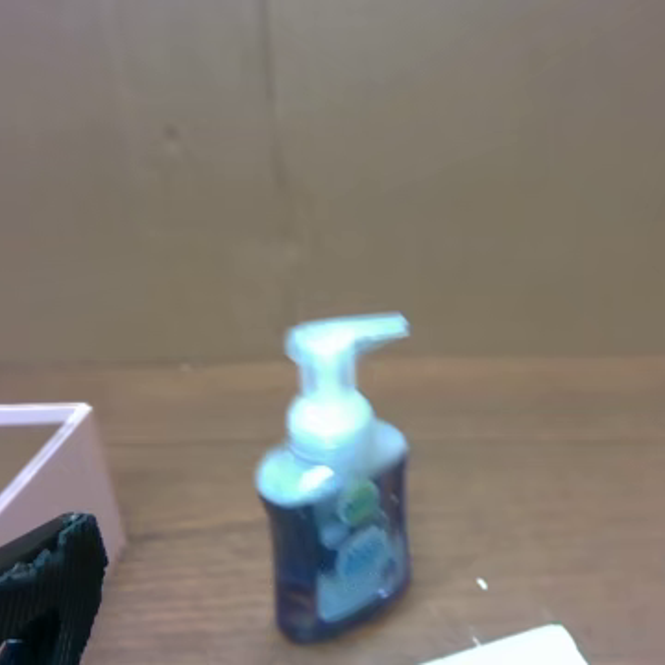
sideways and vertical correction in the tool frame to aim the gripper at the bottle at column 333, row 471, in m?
left by 0.02 meters, down by 0.11 meters
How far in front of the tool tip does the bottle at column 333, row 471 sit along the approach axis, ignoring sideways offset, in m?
0.16 meters
